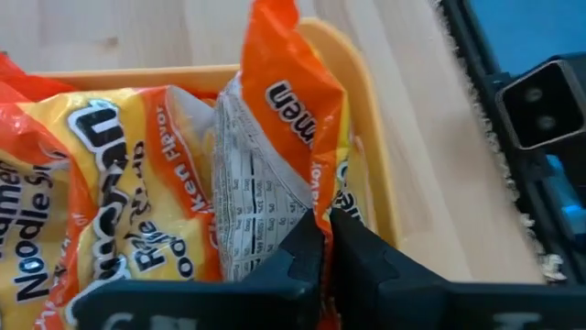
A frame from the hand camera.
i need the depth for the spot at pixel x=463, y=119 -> 21.0 centimeters
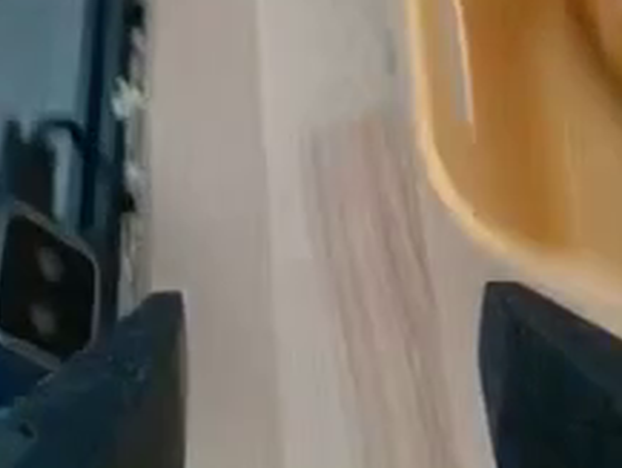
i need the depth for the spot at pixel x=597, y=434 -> 8.2 centimeters
